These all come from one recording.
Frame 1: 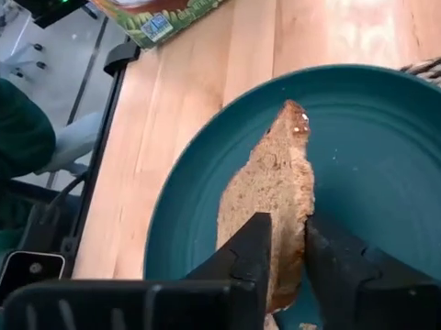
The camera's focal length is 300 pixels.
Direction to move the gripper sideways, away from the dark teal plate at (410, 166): left.
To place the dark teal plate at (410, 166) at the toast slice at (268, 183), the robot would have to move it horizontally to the left in the image.
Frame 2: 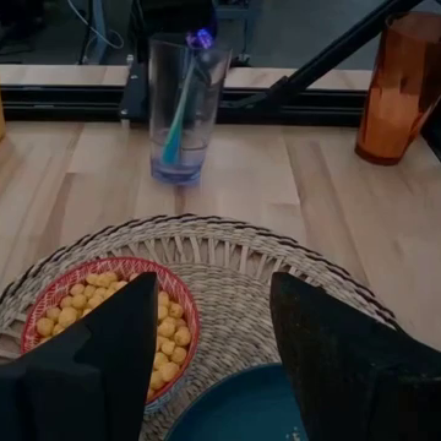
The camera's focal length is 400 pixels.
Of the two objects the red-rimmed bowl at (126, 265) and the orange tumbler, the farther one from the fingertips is the orange tumbler.
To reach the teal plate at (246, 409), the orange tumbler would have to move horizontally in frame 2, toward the left.
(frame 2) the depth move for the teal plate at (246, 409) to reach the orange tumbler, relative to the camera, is farther
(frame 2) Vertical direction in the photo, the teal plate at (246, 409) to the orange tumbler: up.
